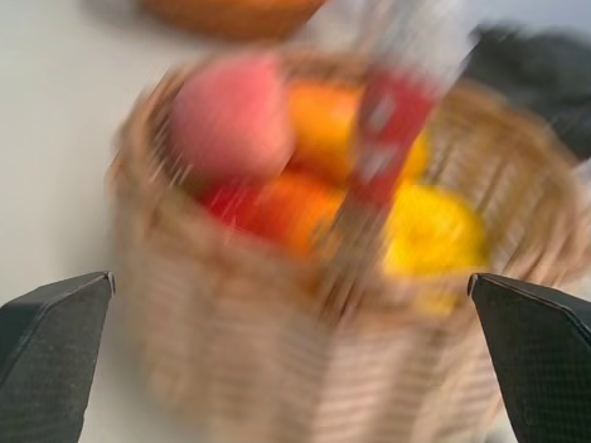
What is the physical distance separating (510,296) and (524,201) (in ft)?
0.544

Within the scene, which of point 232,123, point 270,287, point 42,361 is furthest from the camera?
point 232,123

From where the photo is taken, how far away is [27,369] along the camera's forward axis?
0.061 meters

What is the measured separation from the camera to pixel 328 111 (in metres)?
0.254

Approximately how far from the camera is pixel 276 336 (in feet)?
0.469

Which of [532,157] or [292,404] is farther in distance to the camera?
[532,157]

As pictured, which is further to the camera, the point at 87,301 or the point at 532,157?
the point at 532,157

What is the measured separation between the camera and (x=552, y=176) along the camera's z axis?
8.96 inches

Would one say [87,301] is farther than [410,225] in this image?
No

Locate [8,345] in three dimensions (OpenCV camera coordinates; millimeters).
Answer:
(-37, 16, 61)

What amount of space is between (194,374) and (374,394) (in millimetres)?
62

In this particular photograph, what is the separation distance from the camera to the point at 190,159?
226 mm

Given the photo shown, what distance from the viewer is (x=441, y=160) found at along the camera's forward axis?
0.932 ft

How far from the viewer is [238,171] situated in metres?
0.224

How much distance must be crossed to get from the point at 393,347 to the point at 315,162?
12.4 cm

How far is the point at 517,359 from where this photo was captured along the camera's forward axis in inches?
3.41

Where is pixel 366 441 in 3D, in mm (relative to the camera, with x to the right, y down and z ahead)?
(24, 76, 171)

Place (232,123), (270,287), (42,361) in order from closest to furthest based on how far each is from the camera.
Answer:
(42,361) → (270,287) → (232,123)

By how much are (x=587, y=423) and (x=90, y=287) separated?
0.259 ft

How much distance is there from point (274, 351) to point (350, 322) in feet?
0.103

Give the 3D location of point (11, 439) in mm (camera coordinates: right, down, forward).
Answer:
(-35, 27, 57)

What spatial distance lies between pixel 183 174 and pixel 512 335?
17.3 cm

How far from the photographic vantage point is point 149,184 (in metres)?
0.158
